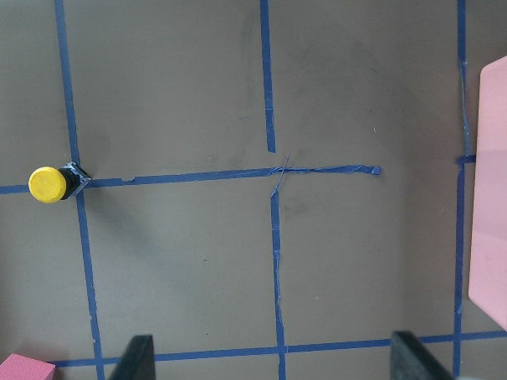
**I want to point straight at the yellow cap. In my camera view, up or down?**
up

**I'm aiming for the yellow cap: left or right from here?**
left

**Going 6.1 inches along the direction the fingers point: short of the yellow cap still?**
yes

